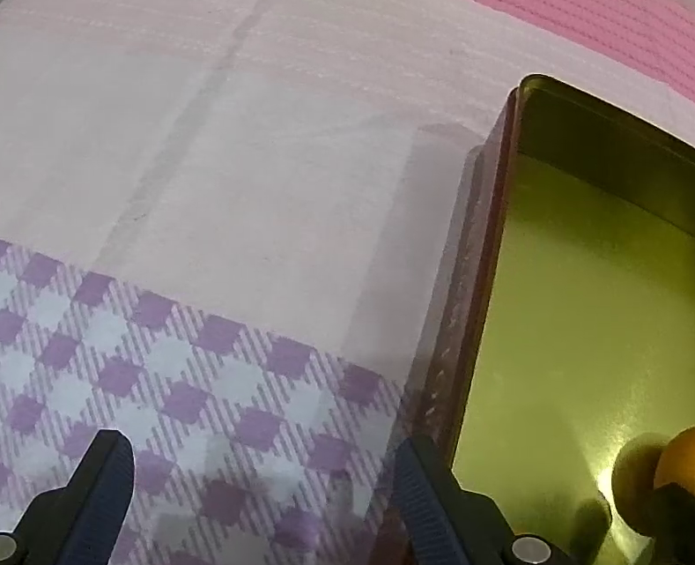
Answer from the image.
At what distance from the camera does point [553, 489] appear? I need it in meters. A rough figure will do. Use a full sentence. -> Along the camera's viewing axis, point [553, 489] is 0.18 meters out.
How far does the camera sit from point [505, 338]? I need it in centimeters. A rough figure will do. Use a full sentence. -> The distance from the camera to point [505, 338] is 20 centimeters.
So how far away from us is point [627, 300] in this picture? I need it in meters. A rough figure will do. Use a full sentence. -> From the viewpoint of this photo, point [627, 300] is 0.22 meters away.
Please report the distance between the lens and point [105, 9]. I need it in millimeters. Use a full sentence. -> The depth of point [105, 9] is 256 millimeters.
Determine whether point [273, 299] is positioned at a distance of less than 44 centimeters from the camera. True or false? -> True
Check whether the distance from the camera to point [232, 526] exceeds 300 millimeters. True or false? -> False
